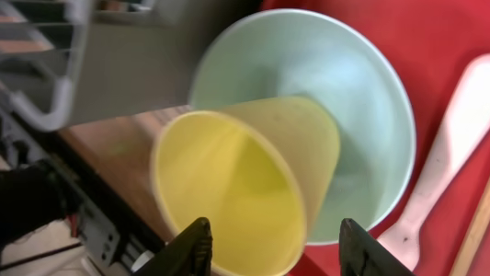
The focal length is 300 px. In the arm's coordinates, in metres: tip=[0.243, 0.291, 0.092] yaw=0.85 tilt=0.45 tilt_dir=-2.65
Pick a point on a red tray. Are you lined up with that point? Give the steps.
Red tray: at (444, 9)
Spot straight below the gripper: (308, 187)
Gap right in the picture ≈ 0.044 m
Gap up in the picture ≈ 0.074 m
Picture right, in the arm's axes = (cos(yaw), sin(yaw)) = (cos(0.85), sin(0.85)) = (0.660, 0.751)
Picture up, in the arm's axes = (-sin(yaw), cos(yaw)) = (-0.751, 0.660)
Move = gap right × picture right + gap up × picture up = 0.044 × (0.660, 0.751) + 0.074 × (-0.751, 0.660) = (-0.027, 0.082) m
New position = tip + move = (0.243, 0.291) + (-0.027, 0.082) = (0.216, 0.373) m
Distance to move = √((-0.027)² + 0.082²) = 0.086 m
Lined up (within 0.02 m)? 0.086 ≥ 0.02, so no
